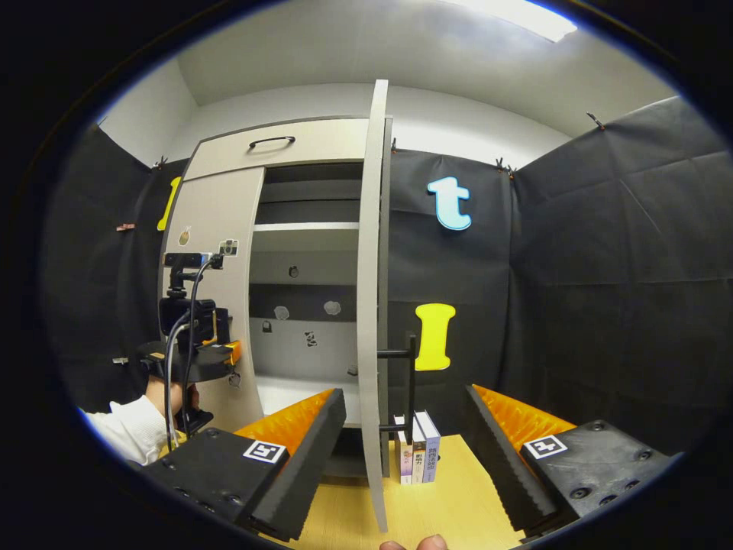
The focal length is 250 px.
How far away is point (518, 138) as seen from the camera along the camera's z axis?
4.143ft

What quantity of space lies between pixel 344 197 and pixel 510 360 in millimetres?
1105

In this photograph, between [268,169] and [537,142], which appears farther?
[537,142]

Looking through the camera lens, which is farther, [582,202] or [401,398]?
[401,398]

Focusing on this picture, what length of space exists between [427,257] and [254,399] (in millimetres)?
857

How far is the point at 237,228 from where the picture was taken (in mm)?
474

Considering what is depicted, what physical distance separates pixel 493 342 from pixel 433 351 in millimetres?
306

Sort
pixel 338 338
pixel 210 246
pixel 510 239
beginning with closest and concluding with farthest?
pixel 210 246 < pixel 338 338 < pixel 510 239

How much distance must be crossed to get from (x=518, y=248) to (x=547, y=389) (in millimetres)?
787

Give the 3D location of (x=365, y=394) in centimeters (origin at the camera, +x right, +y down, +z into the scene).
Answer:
(-0.4, 11.3, 18.3)

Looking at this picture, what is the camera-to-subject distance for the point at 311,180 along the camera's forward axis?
0.588m

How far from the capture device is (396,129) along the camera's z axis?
1.199 meters

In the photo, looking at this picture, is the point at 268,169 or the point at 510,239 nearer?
the point at 268,169

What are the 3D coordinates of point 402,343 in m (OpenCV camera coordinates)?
(0.140, 0.316, 0.951)

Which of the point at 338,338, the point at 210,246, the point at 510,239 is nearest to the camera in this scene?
the point at 210,246

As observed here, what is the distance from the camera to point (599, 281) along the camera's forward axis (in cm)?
56.2

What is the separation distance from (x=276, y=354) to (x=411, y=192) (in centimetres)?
94.0

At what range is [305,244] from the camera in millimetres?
674

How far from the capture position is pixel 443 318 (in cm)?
97.7

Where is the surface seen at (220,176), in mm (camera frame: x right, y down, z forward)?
(-373, -275, 484)

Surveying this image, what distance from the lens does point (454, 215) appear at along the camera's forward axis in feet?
3.405

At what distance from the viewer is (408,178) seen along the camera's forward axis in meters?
1.070

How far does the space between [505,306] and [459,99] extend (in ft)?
5.660
